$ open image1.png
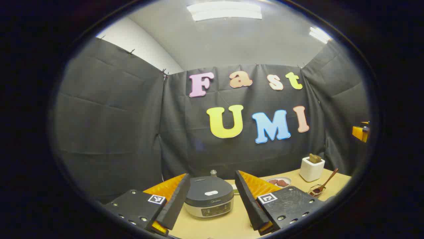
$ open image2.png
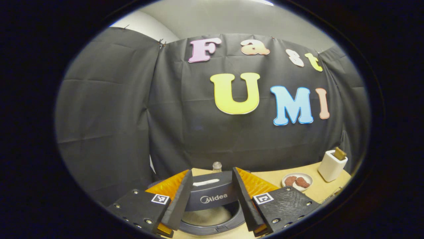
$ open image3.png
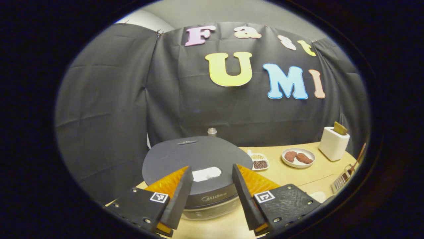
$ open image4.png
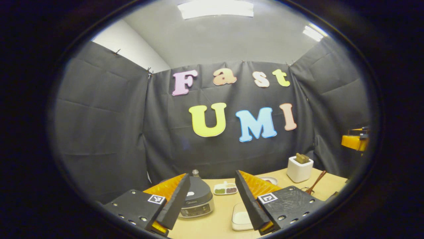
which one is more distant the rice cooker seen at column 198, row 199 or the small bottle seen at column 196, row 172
Comparing the rice cooker seen at column 198, row 199 with the small bottle seen at column 196, row 172, the object at greater depth is the small bottle.

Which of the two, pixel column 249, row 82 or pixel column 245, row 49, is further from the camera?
Out of pixel column 249, row 82 and pixel column 245, row 49, the one further from the camera is pixel column 245, row 49.

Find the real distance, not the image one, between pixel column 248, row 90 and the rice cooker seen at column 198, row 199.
From pixel column 248, row 90 to the rice cooker seen at column 198, row 199 it is 108.4cm.

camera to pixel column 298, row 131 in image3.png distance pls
Pixel column 298, row 131 in image3.png lies at roughly 63.3cm from the camera.

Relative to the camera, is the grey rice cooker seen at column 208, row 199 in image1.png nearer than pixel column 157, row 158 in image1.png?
Yes.

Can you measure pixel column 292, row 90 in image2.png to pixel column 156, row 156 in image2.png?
Pixel column 292, row 90 in image2.png and pixel column 156, row 156 in image2.png are 129.0cm apart.

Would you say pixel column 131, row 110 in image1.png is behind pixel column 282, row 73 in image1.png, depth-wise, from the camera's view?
No.

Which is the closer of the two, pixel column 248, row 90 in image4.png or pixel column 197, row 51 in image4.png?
Between pixel column 248, row 90 in image4.png and pixel column 197, row 51 in image4.png, the one closer to the camera is pixel column 248, row 90 in image4.png.

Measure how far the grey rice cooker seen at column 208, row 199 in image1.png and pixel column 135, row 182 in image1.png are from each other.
The vector from the grey rice cooker seen at column 208, row 199 in image1.png to pixel column 135, row 182 in image1.png has a length of 78.9cm.

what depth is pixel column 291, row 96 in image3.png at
Pixel column 291, row 96 in image3.png sits 61.5cm from the camera.

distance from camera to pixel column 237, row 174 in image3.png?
The distance from the camera to pixel column 237, row 174 in image3.png is 11.9cm.

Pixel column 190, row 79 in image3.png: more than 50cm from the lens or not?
Yes.

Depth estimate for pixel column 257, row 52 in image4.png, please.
The camera sees pixel column 257, row 52 in image4.png at a depth of 215.1cm.

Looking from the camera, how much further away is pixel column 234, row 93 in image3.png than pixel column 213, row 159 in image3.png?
Measured from the camera, pixel column 234, row 93 in image3.png sits behind pixel column 213, row 159 in image3.png by 49.6cm.

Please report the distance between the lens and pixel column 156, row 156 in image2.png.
The camera depth at pixel column 156, row 156 in image2.png is 79.9cm.

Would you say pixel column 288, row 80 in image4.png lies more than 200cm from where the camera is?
No.

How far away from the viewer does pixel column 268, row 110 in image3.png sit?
The range from the camera to pixel column 268, row 110 in image3.png is 66.8cm.

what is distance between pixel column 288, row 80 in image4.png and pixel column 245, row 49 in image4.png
The distance separating pixel column 288, row 80 in image4.png and pixel column 245, row 49 in image4.png is roughly 191.4cm.

